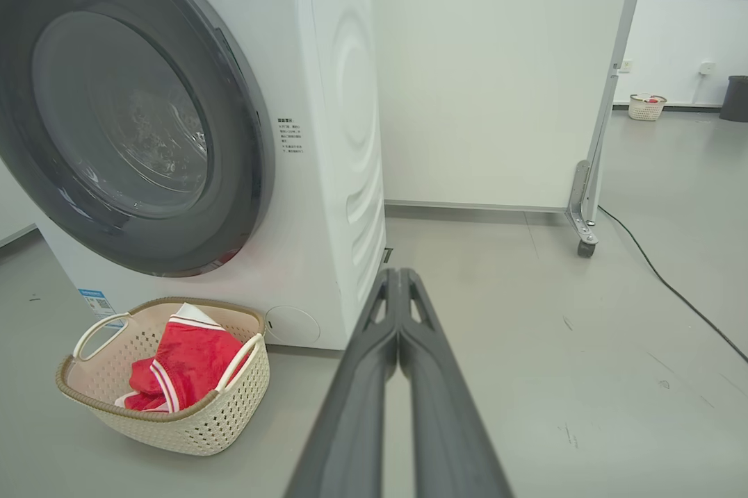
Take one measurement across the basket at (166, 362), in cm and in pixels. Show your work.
Real size ≈ 24.2 cm
Edge pixels: (146, 443), (182, 298)
Apparent size = √((182 − 146)² + (443 − 298)²) = 149 px
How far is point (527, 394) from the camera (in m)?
0.590
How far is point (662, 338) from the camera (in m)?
0.667
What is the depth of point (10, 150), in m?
0.489
